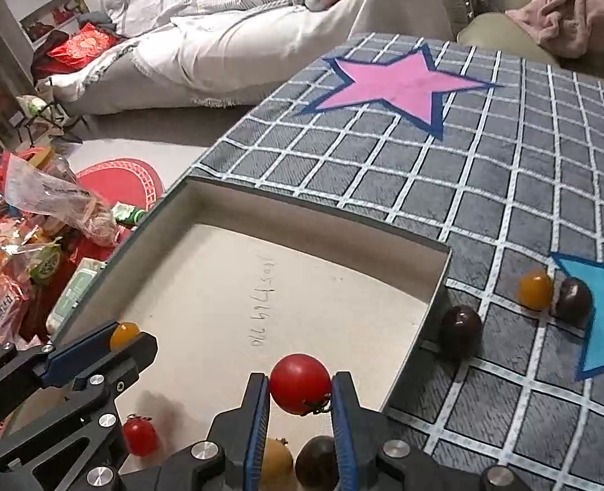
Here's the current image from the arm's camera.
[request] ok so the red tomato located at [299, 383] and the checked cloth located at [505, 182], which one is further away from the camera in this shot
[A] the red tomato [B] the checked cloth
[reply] B
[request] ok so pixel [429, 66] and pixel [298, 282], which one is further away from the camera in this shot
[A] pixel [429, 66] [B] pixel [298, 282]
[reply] A
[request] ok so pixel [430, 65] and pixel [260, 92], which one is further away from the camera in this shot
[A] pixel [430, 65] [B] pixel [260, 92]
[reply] B
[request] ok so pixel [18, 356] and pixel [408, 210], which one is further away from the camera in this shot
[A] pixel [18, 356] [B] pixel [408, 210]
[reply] B
